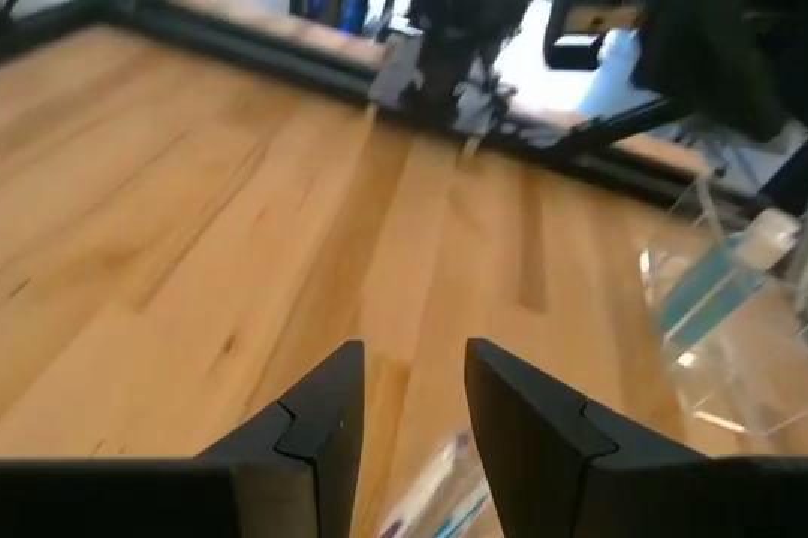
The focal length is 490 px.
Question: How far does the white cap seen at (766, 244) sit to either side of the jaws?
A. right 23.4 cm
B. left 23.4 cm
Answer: A

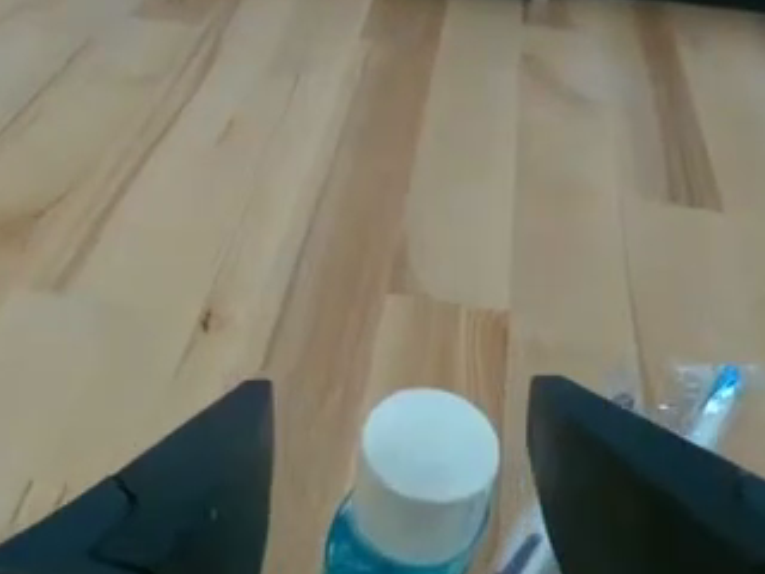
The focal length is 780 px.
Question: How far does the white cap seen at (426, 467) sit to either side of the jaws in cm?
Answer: Right 0.4 cm

